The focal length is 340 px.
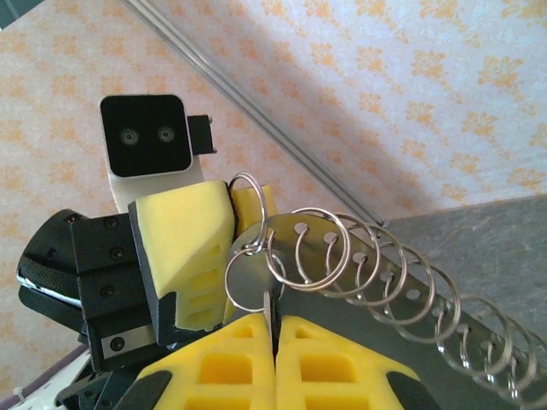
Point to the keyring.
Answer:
[250,192]

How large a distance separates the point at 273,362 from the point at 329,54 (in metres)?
0.61

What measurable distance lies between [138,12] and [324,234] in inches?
35.02

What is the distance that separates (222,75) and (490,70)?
582 millimetres

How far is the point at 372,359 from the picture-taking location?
0.07 metres

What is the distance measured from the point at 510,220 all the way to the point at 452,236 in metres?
0.11

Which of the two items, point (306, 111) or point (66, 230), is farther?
point (306, 111)

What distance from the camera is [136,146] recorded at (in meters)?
0.17

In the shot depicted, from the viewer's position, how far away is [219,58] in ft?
2.65

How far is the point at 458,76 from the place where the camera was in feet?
1.59

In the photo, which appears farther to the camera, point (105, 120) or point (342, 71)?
point (342, 71)

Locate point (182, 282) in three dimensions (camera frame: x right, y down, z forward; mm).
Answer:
(-29, 24, 108)

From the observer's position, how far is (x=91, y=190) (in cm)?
72.9

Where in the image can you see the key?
(273, 302)

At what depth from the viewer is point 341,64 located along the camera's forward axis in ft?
1.97

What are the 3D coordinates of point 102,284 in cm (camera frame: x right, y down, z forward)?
(-7.6, 3.5, 15.4)

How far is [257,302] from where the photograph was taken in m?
0.11

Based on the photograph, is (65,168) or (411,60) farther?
(65,168)

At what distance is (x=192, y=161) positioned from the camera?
18.7cm
